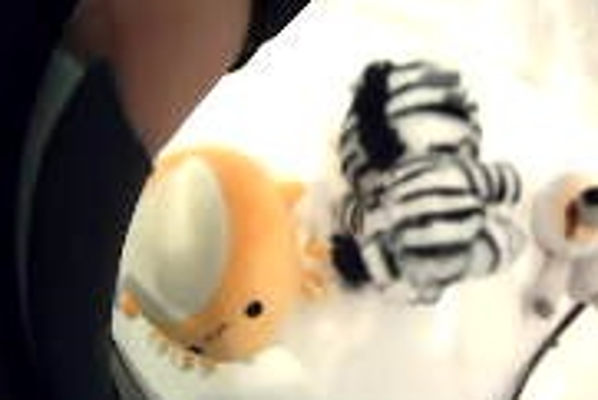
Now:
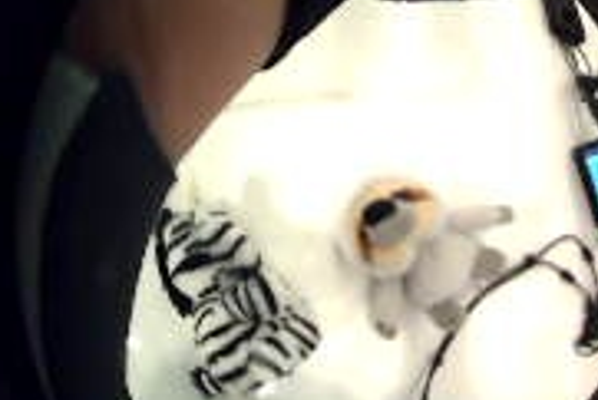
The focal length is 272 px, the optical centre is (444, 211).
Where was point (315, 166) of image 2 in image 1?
[506, 130]
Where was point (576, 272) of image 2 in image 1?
out of view
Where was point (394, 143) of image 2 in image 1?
[563, 140]
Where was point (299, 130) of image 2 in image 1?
[495, 94]
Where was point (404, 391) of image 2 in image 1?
[519, 375]
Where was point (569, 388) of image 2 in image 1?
out of view
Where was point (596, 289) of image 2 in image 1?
out of view
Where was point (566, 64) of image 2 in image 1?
out of view
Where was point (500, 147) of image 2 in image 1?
out of view
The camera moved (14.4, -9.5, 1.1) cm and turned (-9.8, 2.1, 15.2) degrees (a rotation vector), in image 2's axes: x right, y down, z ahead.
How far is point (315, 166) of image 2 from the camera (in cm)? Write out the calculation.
Match in image 1: (506, 130)
Lens distortion: too large to triangulate
Depth by eye ~ 23.2 cm
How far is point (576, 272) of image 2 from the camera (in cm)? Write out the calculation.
Match in image 1: out of view, so can't triangulate
Depth by eye ~ 34.1 cm
